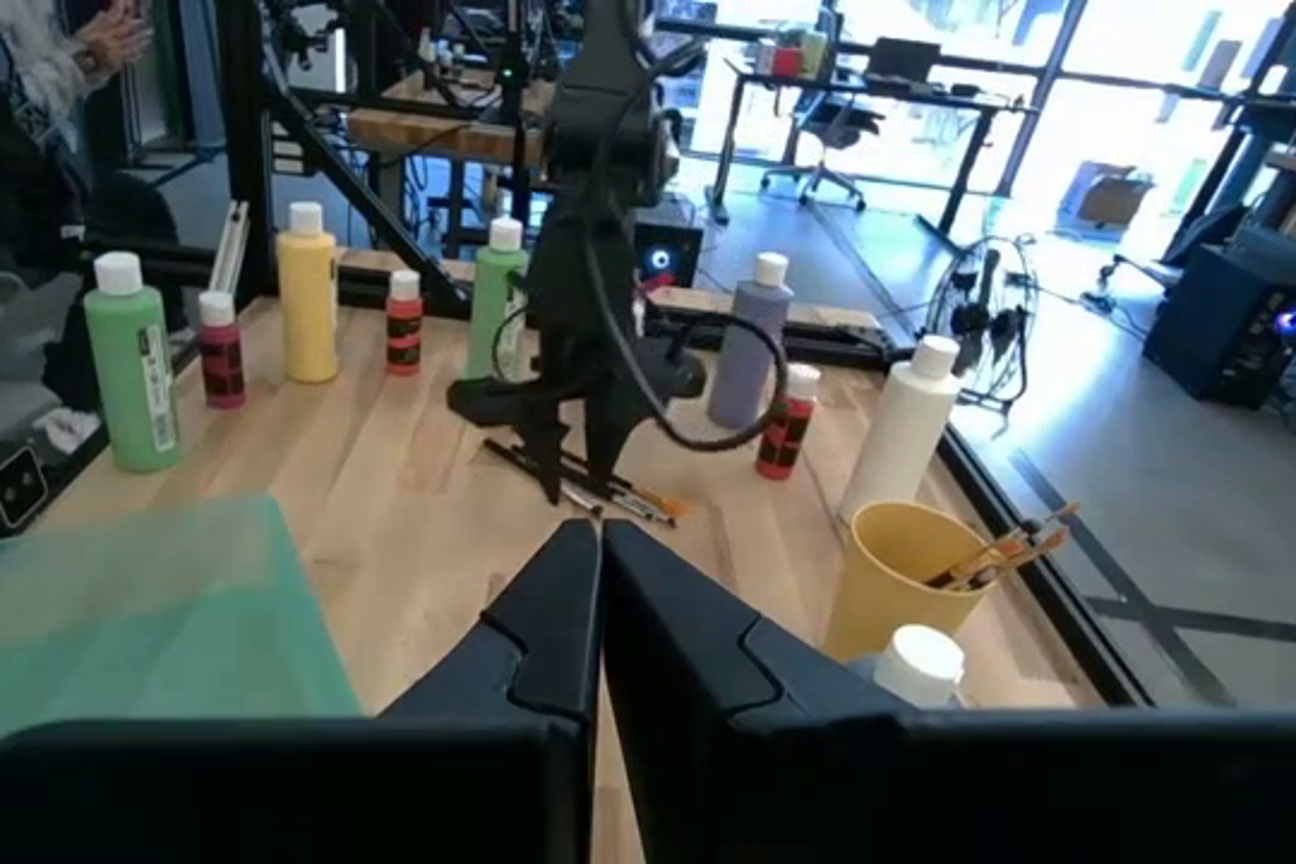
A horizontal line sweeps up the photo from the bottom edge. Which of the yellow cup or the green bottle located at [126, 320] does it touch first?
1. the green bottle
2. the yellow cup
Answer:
2. the yellow cup
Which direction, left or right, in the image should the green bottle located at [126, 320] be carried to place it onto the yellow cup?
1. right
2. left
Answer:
1. right
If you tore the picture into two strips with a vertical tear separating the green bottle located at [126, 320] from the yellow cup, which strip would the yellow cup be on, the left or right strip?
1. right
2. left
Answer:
1. right
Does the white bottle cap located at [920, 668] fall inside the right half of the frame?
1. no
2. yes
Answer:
2. yes
